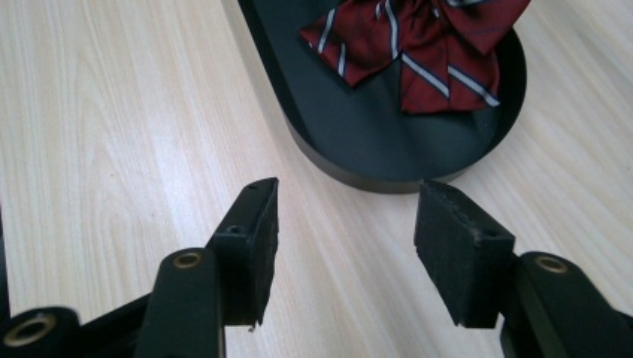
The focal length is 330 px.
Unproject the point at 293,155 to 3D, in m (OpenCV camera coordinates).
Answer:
(-0.015, -0.016, 0.220)

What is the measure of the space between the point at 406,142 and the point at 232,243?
17.1 centimetres

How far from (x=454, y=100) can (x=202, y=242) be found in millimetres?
186

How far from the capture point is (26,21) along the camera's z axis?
25.9 centimetres

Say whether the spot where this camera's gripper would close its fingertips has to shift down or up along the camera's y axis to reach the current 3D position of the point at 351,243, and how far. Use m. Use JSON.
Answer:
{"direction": "down", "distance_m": 0.032}

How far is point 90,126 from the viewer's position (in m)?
0.231

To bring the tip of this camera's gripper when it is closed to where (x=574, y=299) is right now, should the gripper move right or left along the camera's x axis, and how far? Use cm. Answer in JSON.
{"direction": "right", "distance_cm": 3.6}

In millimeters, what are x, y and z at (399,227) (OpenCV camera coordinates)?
(53, 30, 204)

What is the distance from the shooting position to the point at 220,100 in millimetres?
233

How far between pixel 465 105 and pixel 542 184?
0.238 feet

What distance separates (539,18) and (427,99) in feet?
0.397

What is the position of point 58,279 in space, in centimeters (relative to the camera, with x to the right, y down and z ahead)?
(-16.0, 6.2, 20.0)

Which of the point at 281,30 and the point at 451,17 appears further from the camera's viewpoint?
the point at 281,30

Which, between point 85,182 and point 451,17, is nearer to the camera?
point 451,17

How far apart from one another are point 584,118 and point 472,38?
0.351ft

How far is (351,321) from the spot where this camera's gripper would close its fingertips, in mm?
108

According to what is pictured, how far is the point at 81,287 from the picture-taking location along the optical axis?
0.652 ft

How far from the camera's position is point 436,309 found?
19.0cm

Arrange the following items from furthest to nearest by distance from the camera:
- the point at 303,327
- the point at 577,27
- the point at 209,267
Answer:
the point at 577,27 → the point at 303,327 → the point at 209,267

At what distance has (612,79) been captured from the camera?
228mm

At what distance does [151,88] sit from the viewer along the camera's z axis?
238 mm

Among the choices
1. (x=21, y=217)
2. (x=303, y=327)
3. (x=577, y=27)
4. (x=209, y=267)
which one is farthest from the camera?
(x=577, y=27)

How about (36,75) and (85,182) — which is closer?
(85,182)

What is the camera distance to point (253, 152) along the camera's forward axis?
0.221 metres

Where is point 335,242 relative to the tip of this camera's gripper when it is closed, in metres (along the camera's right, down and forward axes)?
(0.003, 0.031, 0.090)

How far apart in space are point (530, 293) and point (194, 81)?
0.240 meters

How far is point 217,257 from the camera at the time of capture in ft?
0.230
